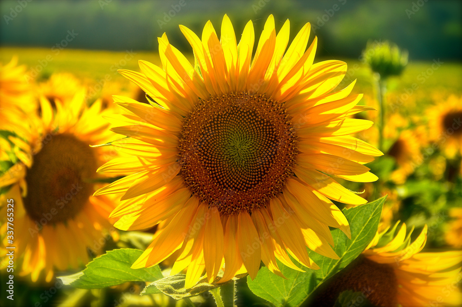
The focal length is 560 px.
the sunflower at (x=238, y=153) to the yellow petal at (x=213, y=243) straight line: 3.5 inches
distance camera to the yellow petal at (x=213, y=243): 19.4 inches
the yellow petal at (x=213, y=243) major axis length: 2.6 inches
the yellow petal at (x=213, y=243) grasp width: 0.6 inches
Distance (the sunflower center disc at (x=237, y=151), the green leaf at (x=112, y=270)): 6.1 inches
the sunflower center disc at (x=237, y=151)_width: 4.3 inches
